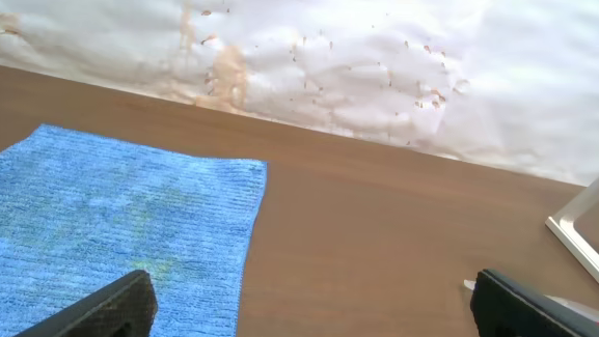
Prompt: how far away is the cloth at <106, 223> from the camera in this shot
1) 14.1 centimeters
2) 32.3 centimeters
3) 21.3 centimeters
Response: 2

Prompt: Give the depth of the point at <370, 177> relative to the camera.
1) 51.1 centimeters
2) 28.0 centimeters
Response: 1

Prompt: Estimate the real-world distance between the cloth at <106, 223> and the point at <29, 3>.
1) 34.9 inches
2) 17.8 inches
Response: 2

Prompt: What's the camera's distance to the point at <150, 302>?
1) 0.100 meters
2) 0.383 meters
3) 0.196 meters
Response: 1

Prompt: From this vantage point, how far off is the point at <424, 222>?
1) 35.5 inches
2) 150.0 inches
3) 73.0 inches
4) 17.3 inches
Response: 4

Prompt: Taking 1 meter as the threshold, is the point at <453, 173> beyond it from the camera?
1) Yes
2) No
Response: 2

